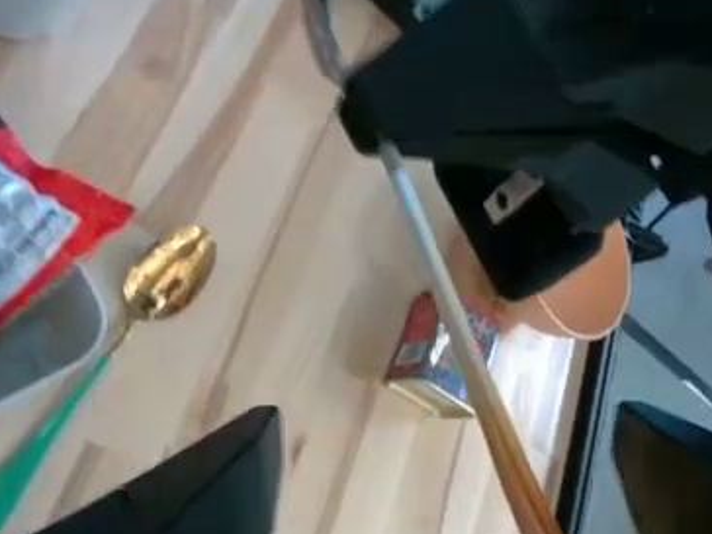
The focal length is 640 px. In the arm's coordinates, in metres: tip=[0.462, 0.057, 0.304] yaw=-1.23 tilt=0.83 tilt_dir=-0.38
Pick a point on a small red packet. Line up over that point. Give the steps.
Small red packet: at (435, 360)
Going straight down, the gripper lands at: (93, 465)
Gap right in the image ≈ 0.214 m
Gap up in the image ≈ 0.078 m
Image right, in the arm's axes = (cos(yaw), sin(yaw)) = (cos(-1.23), sin(-1.23)) = (0.334, -0.942)
Image up, in the arm's axes = (-sin(yaw), cos(yaw)) = (0.942, 0.334)
Move = gap right × image right + gap up × image up = 0.214 × (0.334, -0.942) + 0.078 × (0.942, 0.334) = (0.145, -0.176) m
Goal = tip + move = (0.462, 0.057) + (0.145, -0.176) = (0.607, -0.119) m
Length of the move = √(0.145² + (-0.176)²) = 0.228 m
Lined up before moving (within 0.02 m)? 0.228 ≥ 0.02, so no
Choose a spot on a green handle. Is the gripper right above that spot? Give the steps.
Green handle: at (42, 454)
Going straight down, the gripper lands at: (93, 465)
Gap right in the image ≈ -0.026 m
Gap up in the image ≈ 0.006 m
Image right, in the arm's axes = (cos(yaw), sin(yaw)) = (cos(-1.23), sin(-1.23)) = (0.334, -0.942)
Image up, in the arm's axes = (-sin(yaw), cos(yaw)) = (0.942, 0.334)
Move = gap right × image right + gap up × image up = -0.026 × (0.334, -0.942) + 0.006 × (0.942, 0.334) = (-0.003, 0.026) m
Goal = tip + move = (0.462, 0.057) + (-0.003, 0.026) = (0.459, 0.083) m
Length of the move = √((-0.003)² + 0.026²) = 0.026 m
Lined up (within 0.02 m)? 0.026 ≥ 0.02, so no
